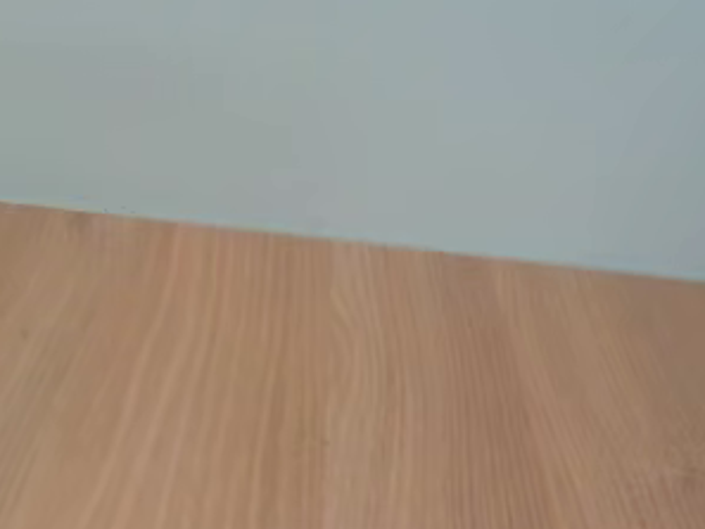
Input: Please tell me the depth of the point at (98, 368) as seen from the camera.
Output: 36.9cm.
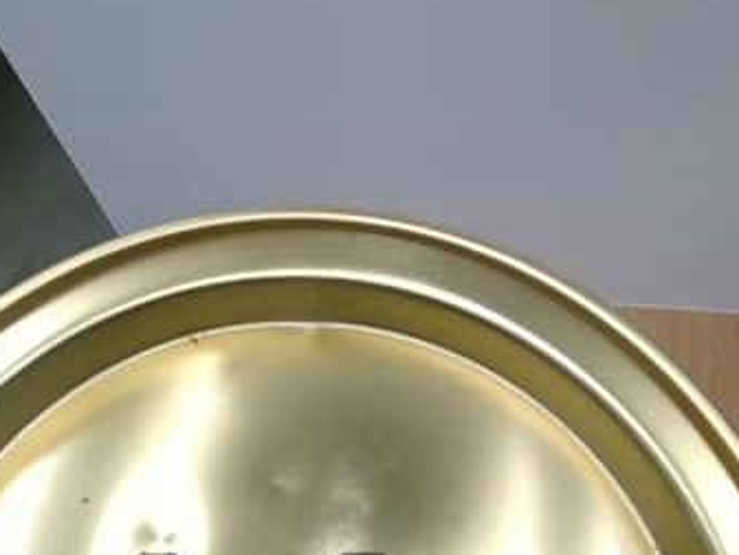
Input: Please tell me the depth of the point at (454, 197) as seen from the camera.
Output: 55.3cm.
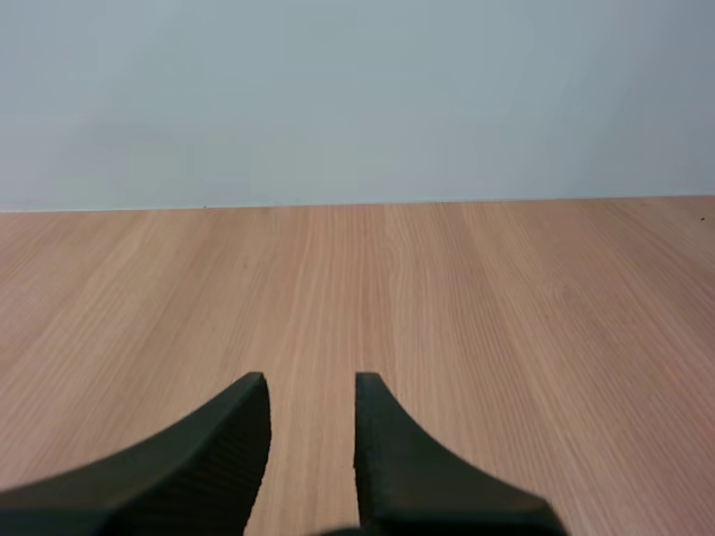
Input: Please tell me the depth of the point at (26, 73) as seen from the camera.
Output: 40.5cm.
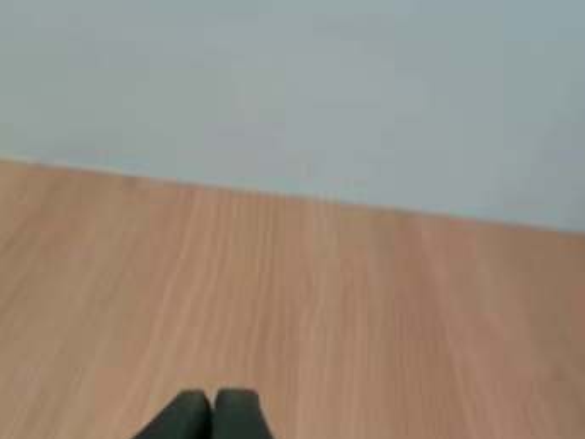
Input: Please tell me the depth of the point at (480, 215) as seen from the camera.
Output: 51.2cm.
